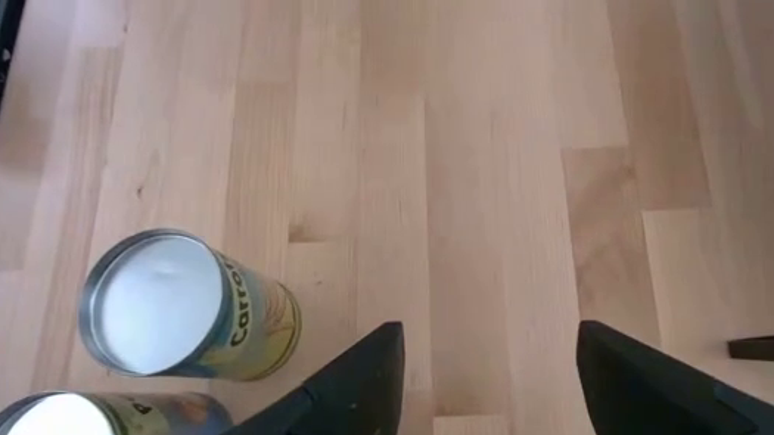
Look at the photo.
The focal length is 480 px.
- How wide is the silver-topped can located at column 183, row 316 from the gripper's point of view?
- It's about 6.4 centimeters across.
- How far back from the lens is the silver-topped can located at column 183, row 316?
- 21.4 centimeters, roughly.
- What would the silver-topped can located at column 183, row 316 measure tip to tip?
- 11.1 centimeters, roughly.
